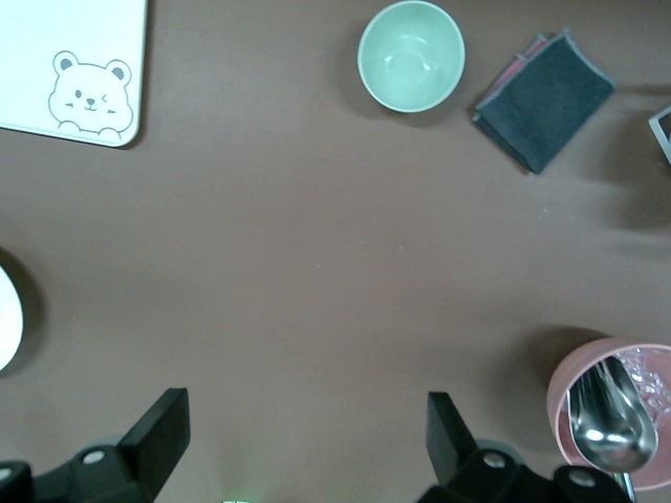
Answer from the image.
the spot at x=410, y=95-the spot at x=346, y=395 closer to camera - The spot at x=410, y=95.
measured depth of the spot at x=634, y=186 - 526 millimeters.
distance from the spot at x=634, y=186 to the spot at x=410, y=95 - 318 millimeters.
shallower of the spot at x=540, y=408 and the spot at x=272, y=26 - The spot at x=272, y=26.
